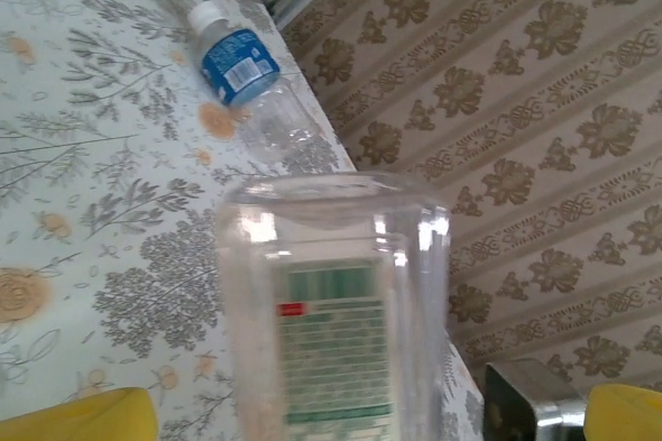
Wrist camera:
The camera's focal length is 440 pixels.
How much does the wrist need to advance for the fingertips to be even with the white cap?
39.2cm
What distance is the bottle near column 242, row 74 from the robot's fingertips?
37.9cm
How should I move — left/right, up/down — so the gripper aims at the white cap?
15.1cm left and 9.2cm up
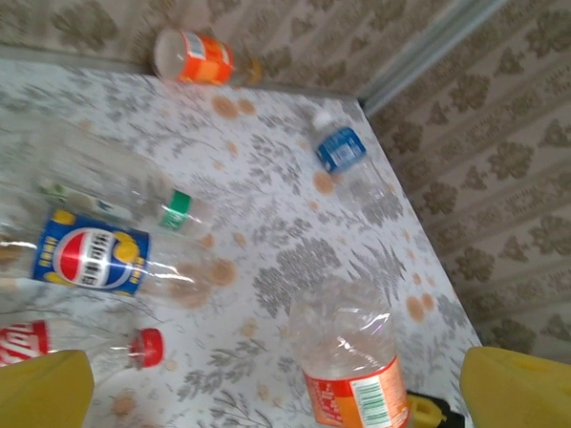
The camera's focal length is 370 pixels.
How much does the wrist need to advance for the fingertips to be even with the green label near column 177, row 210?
25.2cm
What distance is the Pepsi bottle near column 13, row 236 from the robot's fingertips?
29.4cm
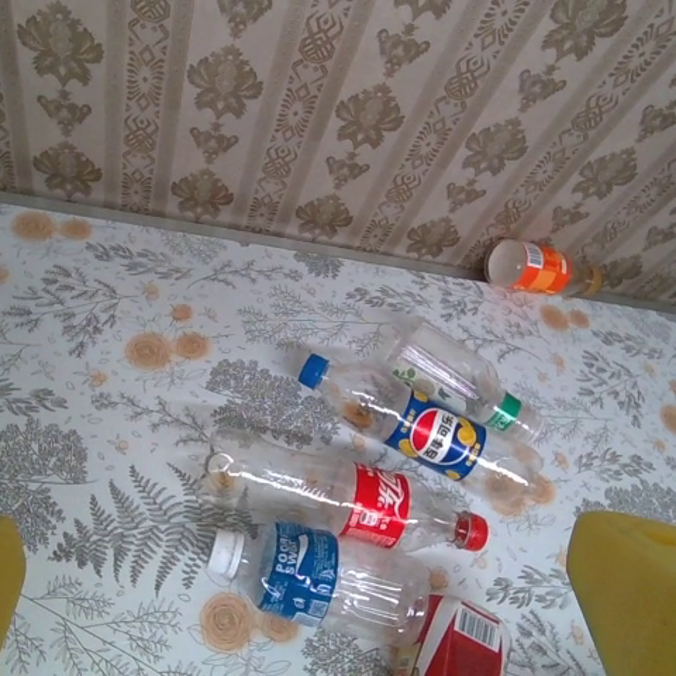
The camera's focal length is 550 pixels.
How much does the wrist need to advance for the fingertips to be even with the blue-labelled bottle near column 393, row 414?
33.7cm
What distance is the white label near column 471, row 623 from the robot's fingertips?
36.3cm
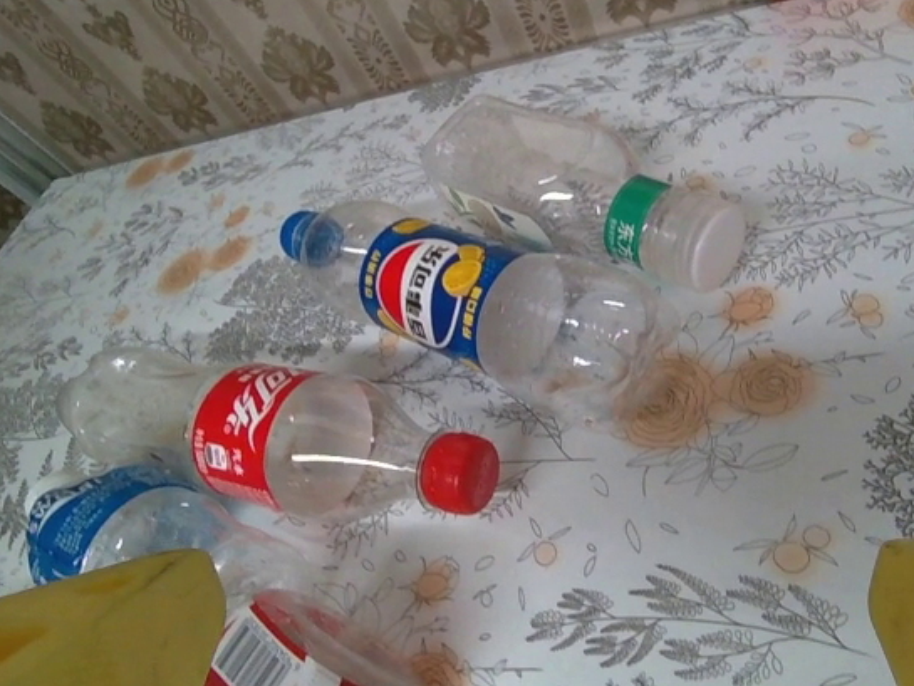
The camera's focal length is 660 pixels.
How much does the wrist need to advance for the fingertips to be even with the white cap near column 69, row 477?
18.1cm
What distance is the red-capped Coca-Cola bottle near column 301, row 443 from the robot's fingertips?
19.1cm
